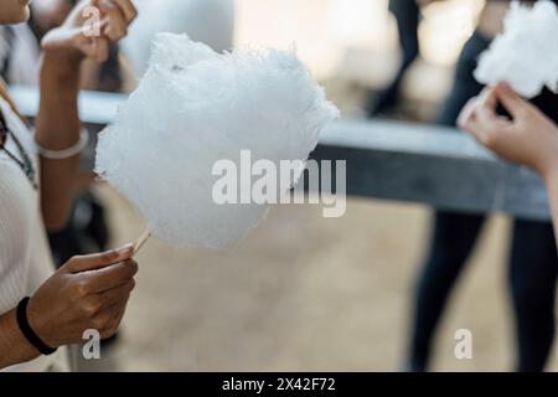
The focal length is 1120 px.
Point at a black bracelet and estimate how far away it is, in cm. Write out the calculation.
Position in the image: (30, 330)
Endpoints: (17, 305), (46, 355)
Apparent size = √((46 − 17)² + (355 − 305)²) = 58 px
Real size ≈ 6.5 cm
Distance = focal length × real size ÷ apparent size = 1120 × 6.5 ÷ 58 = 125.5 cm
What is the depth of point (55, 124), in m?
1.58
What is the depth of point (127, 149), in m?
1.24
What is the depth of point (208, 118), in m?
1.24
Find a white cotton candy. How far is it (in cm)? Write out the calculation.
Position in the image: (207, 133)
Endpoints: (128, 197), (299, 63)
Apparent size = √((299 − 128)² + (197 − 63)²) = 217 px
Real size ≈ 24.1 cm
Distance = focal length × real size ÷ apparent size = 1120 × 24.1 ÷ 217 = 124.4 cm
